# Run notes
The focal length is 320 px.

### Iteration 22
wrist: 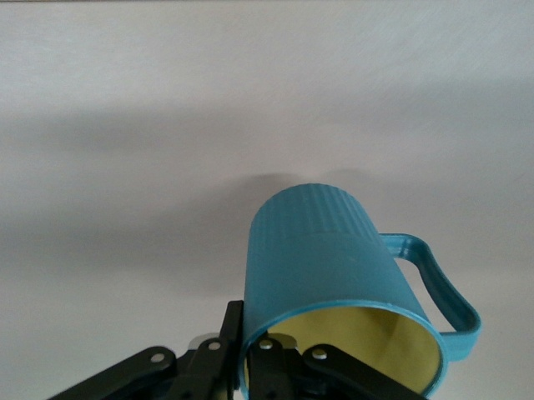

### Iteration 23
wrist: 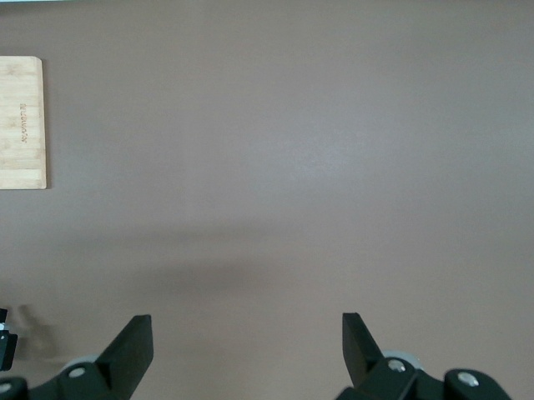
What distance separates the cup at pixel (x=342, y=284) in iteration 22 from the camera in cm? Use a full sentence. Measured from the camera, the cup at pixel (x=342, y=284) in iteration 22 is 11.6 centimetres away.
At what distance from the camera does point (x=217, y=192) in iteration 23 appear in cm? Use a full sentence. The estimated depth of point (x=217, y=192) in iteration 23 from the camera is 60.4 centimetres.
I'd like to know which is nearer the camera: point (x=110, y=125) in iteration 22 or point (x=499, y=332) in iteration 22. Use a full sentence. Of point (x=499, y=332) in iteration 22 and point (x=110, y=125) in iteration 22, the one nearer the lens is point (x=110, y=125) in iteration 22.
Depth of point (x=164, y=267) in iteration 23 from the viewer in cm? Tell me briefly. Point (x=164, y=267) in iteration 23 sits 61.1 centimetres from the camera.
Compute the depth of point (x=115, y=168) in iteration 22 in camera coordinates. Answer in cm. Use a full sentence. The distance from the camera to point (x=115, y=168) in iteration 22 is 24.9 centimetres.
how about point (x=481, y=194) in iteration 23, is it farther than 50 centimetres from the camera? Yes
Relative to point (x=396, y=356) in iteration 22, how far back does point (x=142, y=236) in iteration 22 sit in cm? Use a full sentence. Seen from the camera, point (x=142, y=236) in iteration 22 lies further off than point (x=396, y=356) in iteration 22 by about 11.6 centimetres.
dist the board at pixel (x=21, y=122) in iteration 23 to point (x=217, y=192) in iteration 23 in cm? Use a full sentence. Measured in 3D, the distance from the board at pixel (x=21, y=122) in iteration 23 to point (x=217, y=192) in iteration 23 is 37.5 centimetres.
